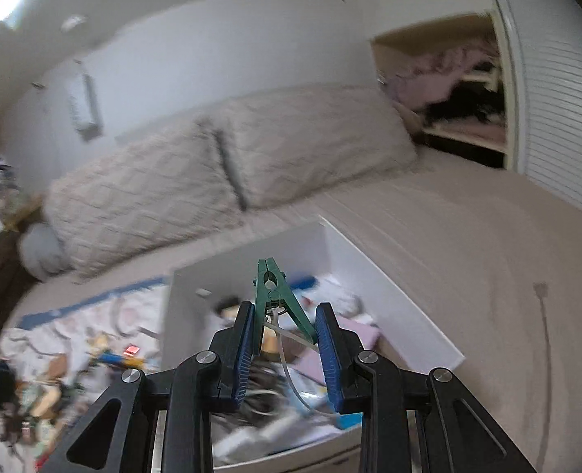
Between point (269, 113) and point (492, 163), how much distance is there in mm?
849

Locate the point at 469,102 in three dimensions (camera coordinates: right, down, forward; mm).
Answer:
(789, -601, 792)

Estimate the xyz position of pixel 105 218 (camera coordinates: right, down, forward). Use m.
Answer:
(-0.581, -0.061, 0.637)

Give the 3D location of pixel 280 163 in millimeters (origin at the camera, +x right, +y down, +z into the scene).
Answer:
(-30, -223, 749)

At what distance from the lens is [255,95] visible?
3.451 feet

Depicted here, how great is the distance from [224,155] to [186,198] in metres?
0.183

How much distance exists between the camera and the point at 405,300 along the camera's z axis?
0.718 feet

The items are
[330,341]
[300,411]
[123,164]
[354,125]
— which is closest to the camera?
[330,341]

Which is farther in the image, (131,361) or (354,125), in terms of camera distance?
(354,125)

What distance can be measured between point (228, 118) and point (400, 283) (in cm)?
68.5

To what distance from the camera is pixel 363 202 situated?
0.691 m

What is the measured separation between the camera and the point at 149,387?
2.37 inches

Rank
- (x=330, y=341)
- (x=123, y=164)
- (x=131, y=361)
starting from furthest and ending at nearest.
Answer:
(x=123, y=164) → (x=131, y=361) → (x=330, y=341)

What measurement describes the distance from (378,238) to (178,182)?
0.582 metres

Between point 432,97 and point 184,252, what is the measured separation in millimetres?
1106

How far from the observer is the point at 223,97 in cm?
101.3

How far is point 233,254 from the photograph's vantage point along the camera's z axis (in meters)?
0.383

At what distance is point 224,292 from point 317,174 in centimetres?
51.4

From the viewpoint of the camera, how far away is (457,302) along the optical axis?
1.059 ft

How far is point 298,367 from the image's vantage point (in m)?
0.259

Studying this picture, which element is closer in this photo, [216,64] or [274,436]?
[274,436]

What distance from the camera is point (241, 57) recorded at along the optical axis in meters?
0.944

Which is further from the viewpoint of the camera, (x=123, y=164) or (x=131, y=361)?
(x=123, y=164)
